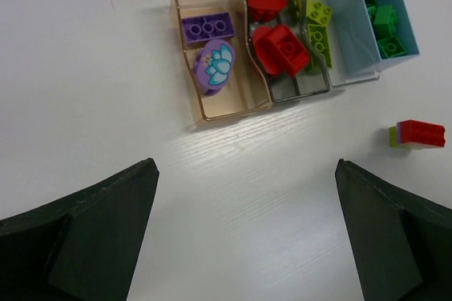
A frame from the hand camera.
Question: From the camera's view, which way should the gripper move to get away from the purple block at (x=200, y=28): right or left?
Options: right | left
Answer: right

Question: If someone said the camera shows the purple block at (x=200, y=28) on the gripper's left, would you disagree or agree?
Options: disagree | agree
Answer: agree

